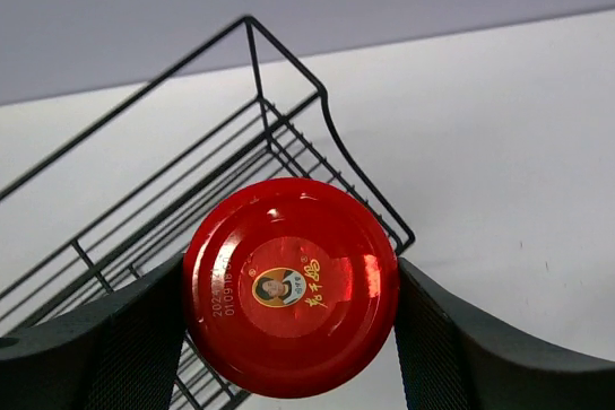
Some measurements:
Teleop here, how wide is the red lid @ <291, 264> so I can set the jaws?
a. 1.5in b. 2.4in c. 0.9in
b

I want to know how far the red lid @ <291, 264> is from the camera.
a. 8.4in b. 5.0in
b

